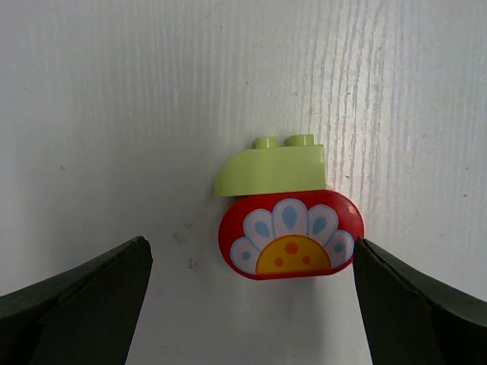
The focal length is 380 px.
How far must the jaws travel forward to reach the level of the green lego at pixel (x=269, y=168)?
~30 millimeters
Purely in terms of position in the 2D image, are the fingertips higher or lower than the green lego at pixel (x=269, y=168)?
lower
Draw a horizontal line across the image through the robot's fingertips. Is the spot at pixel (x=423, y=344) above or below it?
below
